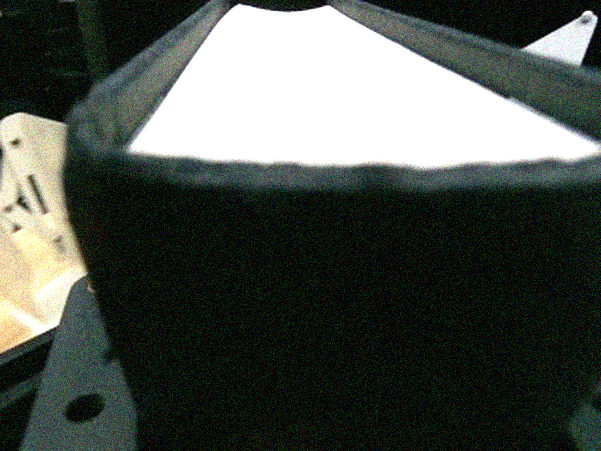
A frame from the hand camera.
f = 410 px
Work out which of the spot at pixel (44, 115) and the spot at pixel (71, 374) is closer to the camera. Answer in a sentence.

That's the spot at pixel (71, 374).

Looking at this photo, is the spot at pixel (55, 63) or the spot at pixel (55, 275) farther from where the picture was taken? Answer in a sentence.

The spot at pixel (55, 63) is further away.

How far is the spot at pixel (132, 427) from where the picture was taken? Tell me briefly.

5.0 centimetres.

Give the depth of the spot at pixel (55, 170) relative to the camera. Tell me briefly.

Around 34.6 centimetres.

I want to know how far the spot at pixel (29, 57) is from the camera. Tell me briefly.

123.4 centimetres, roughly.

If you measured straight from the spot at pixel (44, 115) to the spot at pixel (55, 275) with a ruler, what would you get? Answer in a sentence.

It comes to 127.1 centimetres.

